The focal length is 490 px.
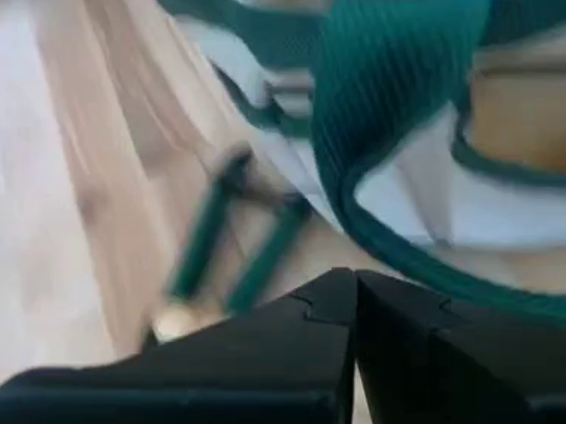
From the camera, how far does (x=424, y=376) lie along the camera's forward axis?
0.199ft

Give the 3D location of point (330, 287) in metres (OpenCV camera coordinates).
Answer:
(0.009, 0.013, 0.085)

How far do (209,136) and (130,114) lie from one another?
62 millimetres

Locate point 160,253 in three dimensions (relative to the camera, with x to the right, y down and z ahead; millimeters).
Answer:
(-63, 21, 253)

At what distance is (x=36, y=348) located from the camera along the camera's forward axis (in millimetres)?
251

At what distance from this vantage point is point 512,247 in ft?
0.64

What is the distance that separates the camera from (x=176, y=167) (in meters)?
0.27

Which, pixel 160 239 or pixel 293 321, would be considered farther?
pixel 160 239

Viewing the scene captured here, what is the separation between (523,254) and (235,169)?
139 mm

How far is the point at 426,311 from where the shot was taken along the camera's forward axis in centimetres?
6.8

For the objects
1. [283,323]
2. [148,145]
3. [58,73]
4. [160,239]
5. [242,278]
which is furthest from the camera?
[58,73]

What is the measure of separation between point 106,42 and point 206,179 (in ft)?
0.50

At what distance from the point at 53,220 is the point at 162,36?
139 mm

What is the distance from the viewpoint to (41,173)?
305 mm

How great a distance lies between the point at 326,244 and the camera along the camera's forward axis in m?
0.23

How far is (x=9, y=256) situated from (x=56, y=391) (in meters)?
0.28

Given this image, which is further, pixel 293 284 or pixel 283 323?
pixel 293 284

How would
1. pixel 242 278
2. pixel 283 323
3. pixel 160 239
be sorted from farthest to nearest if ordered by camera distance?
pixel 160 239
pixel 242 278
pixel 283 323

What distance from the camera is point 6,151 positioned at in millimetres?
324

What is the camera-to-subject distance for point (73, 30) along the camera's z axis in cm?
36.0

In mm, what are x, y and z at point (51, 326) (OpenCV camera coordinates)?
(-118, 58, 254)

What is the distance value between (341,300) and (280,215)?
15.2 cm

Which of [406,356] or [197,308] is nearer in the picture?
[406,356]
